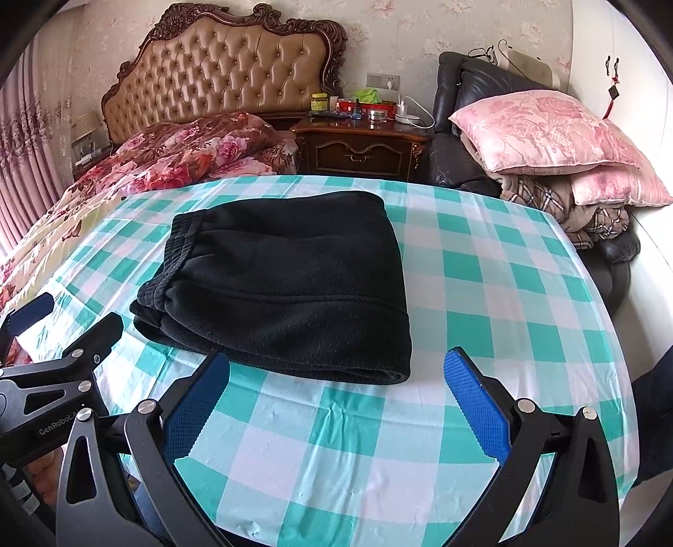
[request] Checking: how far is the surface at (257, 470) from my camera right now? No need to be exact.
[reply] About 0.17 m.
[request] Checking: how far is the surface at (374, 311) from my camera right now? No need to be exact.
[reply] About 0.20 m.
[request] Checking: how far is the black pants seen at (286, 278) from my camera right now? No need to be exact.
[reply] About 0.23 m.
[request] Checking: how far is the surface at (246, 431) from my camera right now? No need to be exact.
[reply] About 0.19 m.
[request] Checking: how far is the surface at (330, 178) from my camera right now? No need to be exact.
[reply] About 0.54 m.
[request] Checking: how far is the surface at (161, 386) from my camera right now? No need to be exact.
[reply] About 0.22 m.
